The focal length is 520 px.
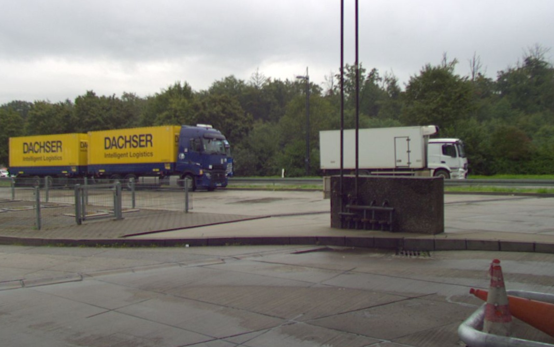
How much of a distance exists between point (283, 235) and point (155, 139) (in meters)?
23.4

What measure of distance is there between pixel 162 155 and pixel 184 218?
19203 millimetres

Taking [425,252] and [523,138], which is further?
[523,138]

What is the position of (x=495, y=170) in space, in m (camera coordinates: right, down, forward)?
(17.10, -0.29, 42.58)

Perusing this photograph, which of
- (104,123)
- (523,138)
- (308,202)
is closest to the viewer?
(308,202)

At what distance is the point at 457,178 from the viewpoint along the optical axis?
1406 inches

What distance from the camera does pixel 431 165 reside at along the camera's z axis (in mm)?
36276

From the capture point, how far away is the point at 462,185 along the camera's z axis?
95.1 ft

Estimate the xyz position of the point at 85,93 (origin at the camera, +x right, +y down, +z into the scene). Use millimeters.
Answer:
(-24309, -9906, 63464)

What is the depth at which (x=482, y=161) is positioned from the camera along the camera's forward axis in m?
41.4

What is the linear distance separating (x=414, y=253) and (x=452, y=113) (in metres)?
36.3

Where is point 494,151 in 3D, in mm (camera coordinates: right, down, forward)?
(17519, -1723, 43655)

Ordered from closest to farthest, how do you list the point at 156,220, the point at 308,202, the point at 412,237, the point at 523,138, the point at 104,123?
the point at 412,237, the point at 156,220, the point at 308,202, the point at 523,138, the point at 104,123

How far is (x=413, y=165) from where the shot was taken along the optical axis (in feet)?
120

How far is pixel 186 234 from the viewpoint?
1000cm

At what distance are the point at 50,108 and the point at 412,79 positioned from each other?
43.9 metres

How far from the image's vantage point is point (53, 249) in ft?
31.0

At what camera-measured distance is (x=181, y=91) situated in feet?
186

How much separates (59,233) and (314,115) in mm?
41542

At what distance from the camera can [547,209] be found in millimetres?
17716

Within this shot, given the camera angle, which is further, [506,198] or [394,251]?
[506,198]

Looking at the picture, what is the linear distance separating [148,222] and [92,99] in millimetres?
56133

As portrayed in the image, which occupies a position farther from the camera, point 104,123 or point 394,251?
point 104,123
